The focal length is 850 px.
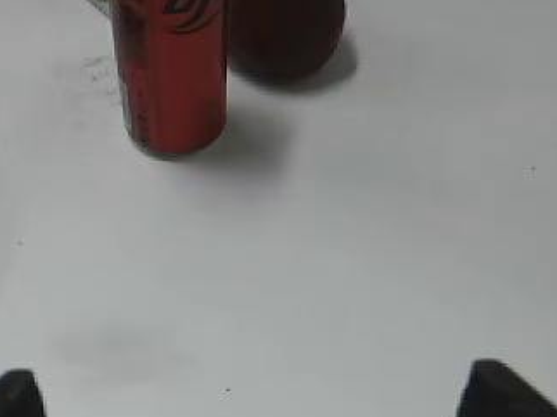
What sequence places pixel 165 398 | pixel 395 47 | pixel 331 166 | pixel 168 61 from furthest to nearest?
pixel 395 47 > pixel 331 166 > pixel 168 61 > pixel 165 398

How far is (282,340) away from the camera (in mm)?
377

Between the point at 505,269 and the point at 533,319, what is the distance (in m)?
0.03

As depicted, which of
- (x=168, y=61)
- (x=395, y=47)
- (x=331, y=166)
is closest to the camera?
(x=168, y=61)

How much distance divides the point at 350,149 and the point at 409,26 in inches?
4.41

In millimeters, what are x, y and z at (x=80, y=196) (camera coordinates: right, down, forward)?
(-100, -6, 429)

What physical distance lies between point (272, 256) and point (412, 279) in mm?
68

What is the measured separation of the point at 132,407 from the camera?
0.35 meters

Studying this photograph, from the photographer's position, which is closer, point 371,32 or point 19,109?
point 19,109

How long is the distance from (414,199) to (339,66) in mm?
107

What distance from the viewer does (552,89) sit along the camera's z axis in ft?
1.61

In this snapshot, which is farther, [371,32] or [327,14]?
[371,32]

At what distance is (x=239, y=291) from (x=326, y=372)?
58 mm

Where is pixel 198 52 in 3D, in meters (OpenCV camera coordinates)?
(-0.038, -0.072, 0.400)

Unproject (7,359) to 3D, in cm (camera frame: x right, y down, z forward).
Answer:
(-11.9, 6.6, 36.7)

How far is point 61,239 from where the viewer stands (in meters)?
0.41

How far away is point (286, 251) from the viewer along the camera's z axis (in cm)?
41.0

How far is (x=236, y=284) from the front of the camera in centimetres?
39.6

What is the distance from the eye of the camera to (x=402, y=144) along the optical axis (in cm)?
46.1

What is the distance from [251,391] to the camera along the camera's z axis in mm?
360

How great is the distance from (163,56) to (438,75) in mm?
178

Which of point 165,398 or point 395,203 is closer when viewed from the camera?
point 165,398

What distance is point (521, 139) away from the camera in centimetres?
46.5
